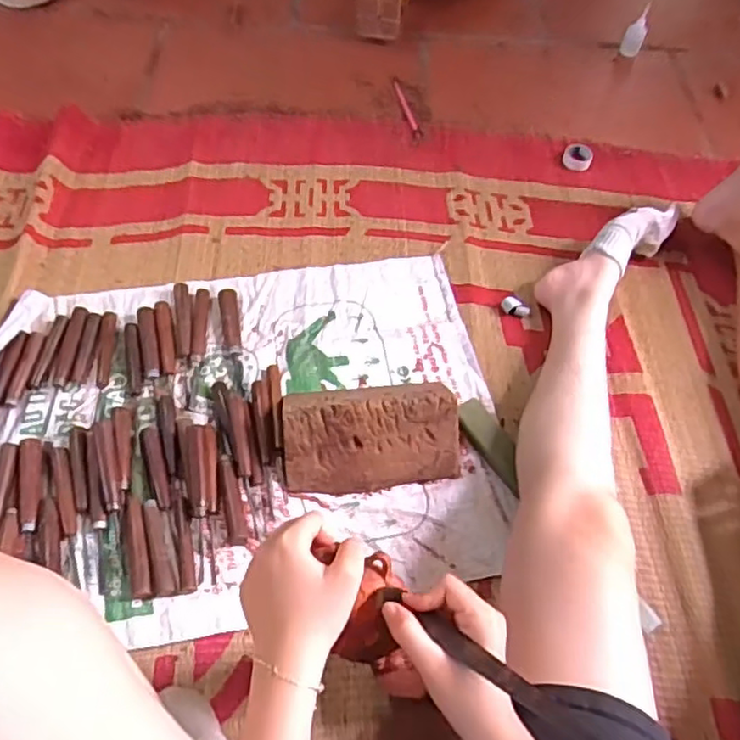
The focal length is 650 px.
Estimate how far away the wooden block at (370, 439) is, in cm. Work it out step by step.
Edges: (282, 446), (459, 431)
Physical span ≈ 21.4 cm
Span in pixels = √((459 − 282)² + (446 − 431)²) = 178 px
Distance = focal length × physical span / span in pixels = 650 × 21.4 / 178 = 78.1 cm
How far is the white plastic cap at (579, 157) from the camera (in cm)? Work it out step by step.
Edges: (561, 157), (593, 157)
Physical span ≈ 5.5 cm
Span in pixels = 593 − 561 = 32 px
Distance = focal length × physical span / span in pixels = 650 × 5.5 / 32 = 111.7 cm
